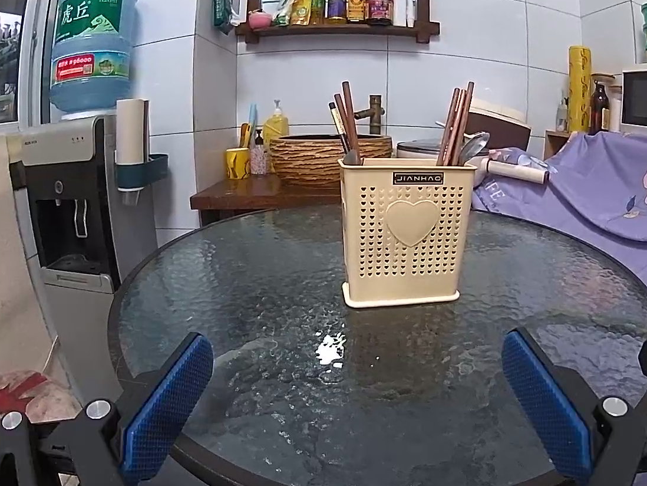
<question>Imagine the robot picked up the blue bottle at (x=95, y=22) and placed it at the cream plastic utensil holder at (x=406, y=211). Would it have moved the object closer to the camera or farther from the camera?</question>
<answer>closer</answer>
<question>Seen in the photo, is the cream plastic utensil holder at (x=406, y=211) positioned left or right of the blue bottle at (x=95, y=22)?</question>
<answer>right</answer>
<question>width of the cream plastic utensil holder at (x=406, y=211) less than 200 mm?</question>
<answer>Yes.</answer>
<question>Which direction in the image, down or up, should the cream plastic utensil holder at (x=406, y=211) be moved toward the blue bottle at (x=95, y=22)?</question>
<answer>up</answer>
